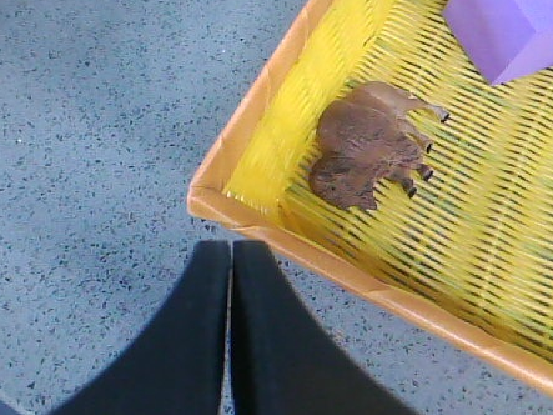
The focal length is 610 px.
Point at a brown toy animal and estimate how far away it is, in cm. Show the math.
Position in the image: (368, 141)
Edge pixels: (317, 133), (422, 161)
Apparent size = √((422 - 317)² + (161 - 133)²) = 109 px
Real size ≈ 5.5 cm
Depth = focal length · real size / apparent size = 610 · 5.5 / 109 = 30.8 cm
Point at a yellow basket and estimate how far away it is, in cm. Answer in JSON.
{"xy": [507, 258], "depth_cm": 31.7}
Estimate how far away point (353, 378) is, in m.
0.071
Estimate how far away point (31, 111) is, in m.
0.353
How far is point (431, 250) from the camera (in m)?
0.316
